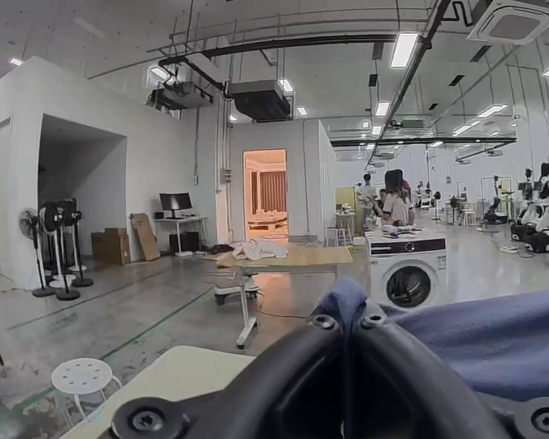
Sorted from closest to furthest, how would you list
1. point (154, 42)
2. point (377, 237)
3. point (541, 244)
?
point (377, 237), point (541, 244), point (154, 42)

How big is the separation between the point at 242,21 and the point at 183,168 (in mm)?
3759

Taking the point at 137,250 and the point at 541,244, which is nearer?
the point at 541,244

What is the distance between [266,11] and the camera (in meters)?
5.358

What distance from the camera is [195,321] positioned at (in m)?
2.765

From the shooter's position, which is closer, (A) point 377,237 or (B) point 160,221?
(A) point 377,237

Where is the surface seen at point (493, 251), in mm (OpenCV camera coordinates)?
(3850, 733, 4185)

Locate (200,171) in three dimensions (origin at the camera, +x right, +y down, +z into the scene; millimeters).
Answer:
(-1802, -1090, 6887)

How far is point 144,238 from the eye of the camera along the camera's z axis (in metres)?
5.371

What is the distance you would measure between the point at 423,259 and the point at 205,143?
6023mm

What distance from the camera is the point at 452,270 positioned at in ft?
12.191

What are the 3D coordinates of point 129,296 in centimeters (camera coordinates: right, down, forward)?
(-185.9, 99.7, 341.1)

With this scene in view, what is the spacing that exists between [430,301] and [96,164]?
20.083 feet

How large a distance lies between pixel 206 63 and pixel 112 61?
197.79 inches

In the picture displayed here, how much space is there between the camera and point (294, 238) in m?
7.176

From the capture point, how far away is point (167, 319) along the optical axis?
2.813 metres

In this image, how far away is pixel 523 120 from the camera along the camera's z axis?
502.1cm

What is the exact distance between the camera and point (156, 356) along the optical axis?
205.2cm

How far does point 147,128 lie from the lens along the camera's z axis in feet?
18.350

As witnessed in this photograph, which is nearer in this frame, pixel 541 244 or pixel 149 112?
pixel 541 244

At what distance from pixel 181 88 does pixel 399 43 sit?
4.465 meters

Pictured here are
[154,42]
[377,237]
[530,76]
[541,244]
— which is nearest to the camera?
[377,237]

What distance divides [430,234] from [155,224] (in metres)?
5.380
